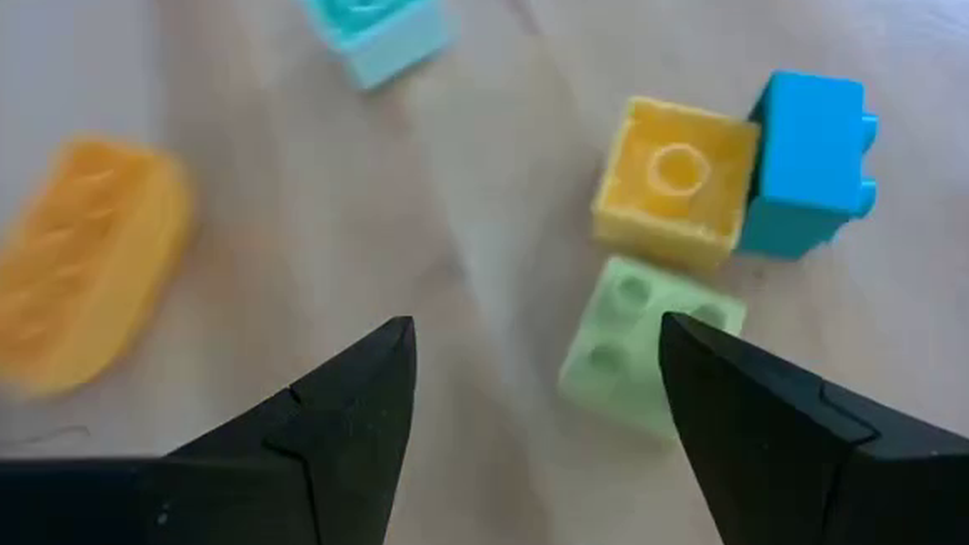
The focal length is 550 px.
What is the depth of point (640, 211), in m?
0.12
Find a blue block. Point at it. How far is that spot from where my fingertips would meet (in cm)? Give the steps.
Where the fingertips would meet: pixel (551, 348), depth ≈ 10.9 cm
Blue block: pixel (811, 162), depth ≈ 11.4 cm
Forward = object depth − fingertip depth = 11.4 − 10.9 = 0.5 cm
Right of the fingertips ≈ 5.5 cm
Down from the fingertips ≈ -3.8 cm
Total distance = √(forward² + right² + down²) = √(0.5² + 5.5² + (-3.8)²) = 6.7 cm
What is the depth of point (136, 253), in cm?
14.0
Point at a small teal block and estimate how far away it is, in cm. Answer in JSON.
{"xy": [370, 14], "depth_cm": 15.2}
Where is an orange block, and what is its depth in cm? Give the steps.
Pixel: (72, 273)
Opposite edges: (10, 388), (151, 147)
Size in pixels = √((151 − 10)² + (388 − 147)²) = 279 px
True size ≈ 6.5 cm
Depth = focal length × true size / size in pixels = 550 × 6.5 / 279 = 12.8 cm
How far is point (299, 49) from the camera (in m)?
0.18
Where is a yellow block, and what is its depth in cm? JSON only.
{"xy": [672, 181], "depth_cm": 12.7}
